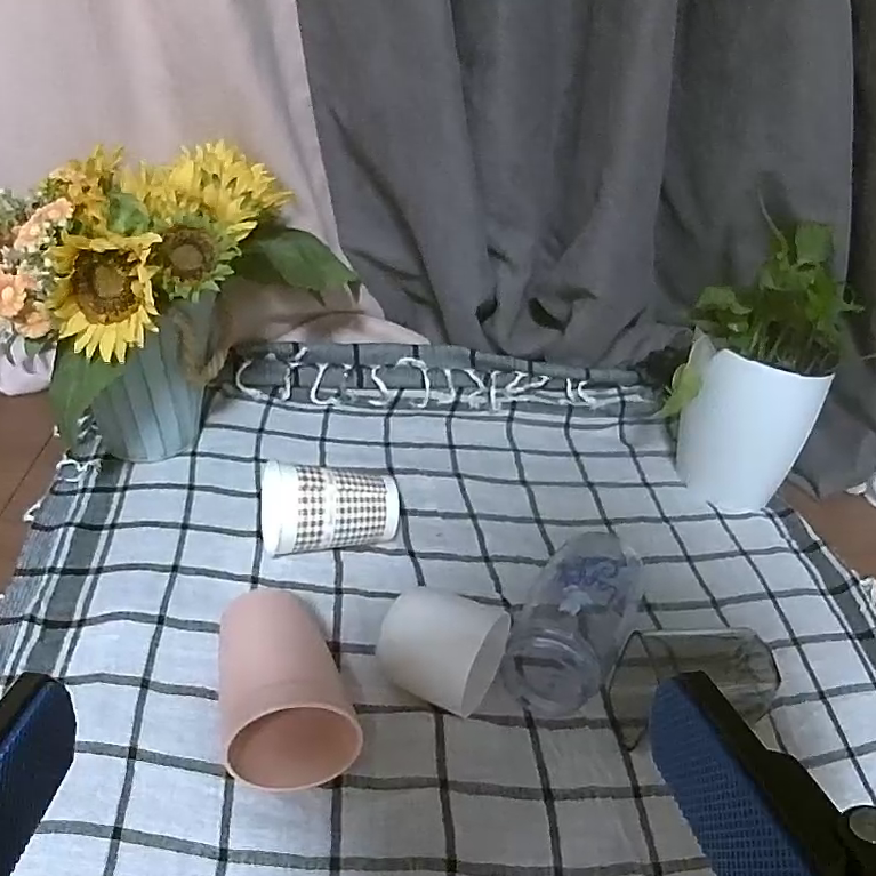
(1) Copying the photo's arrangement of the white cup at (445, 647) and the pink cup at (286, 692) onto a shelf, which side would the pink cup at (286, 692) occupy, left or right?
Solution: left
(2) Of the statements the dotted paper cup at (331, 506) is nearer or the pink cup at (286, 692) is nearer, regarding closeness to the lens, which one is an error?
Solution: the dotted paper cup is nearer
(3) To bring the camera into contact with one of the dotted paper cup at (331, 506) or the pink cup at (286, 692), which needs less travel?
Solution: the pink cup
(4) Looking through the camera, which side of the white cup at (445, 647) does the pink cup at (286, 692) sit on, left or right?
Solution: left
